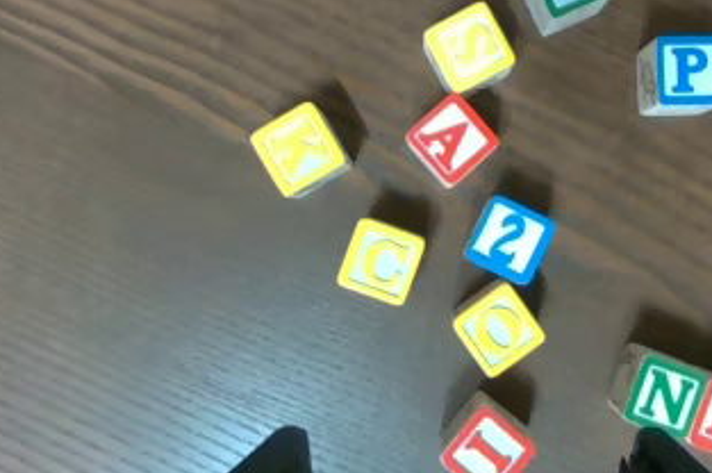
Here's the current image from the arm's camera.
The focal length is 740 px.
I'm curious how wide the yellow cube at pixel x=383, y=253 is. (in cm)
2.9cm
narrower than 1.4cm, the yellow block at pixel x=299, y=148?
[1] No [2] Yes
[1] No
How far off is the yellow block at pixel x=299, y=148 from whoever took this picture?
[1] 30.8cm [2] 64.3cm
[1] 30.8cm
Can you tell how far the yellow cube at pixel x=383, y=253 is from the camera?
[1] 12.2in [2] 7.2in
[1] 12.2in
